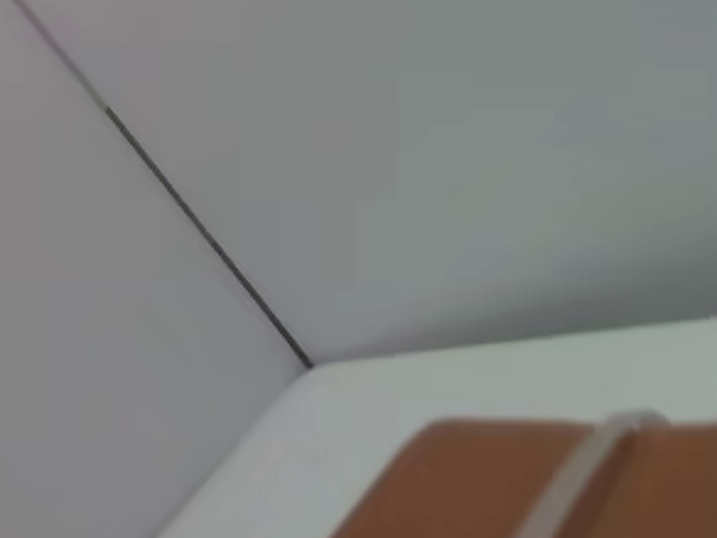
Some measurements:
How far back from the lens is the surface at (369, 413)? I'd say 90.7 centimeters.
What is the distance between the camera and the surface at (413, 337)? The depth is 95.3 centimeters.
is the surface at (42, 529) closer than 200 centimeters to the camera Yes
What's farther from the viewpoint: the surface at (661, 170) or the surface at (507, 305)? The surface at (507, 305) is deeper.
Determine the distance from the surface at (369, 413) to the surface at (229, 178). 17.2 centimeters
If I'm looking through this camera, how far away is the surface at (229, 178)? That's 93.4 centimeters.
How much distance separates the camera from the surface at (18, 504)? Around 92.1 centimeters.
